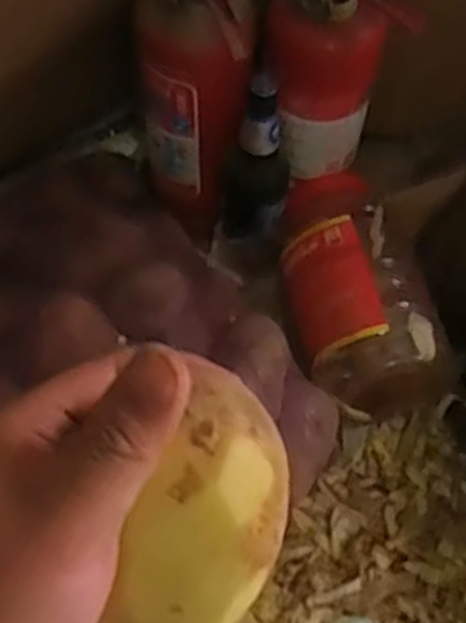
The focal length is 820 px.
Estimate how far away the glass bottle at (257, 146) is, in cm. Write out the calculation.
Opposite edges: (263, 68), (252, 238)
Real span ≈ 17.1 cm
Apparent span = √((263 − 252)² + (238 − 68)²) = 170 px
Distance = focal length × real span ÷ apparent span = 820 × 17.1 ÷ 170 = 82.5 cm
